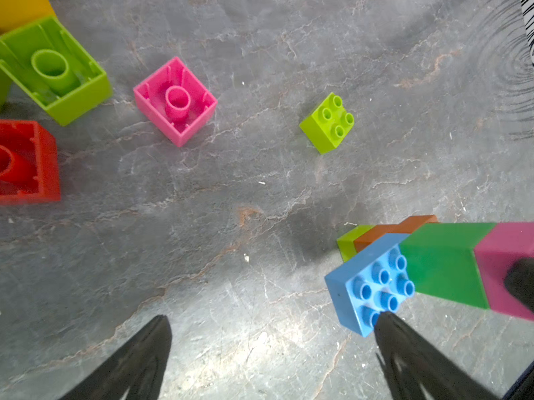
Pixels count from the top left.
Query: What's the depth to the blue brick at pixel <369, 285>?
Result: ~0.127 m.
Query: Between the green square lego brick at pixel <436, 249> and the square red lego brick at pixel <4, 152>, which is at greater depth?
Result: The green square lego brick.
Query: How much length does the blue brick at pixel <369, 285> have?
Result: ~0.052 m.
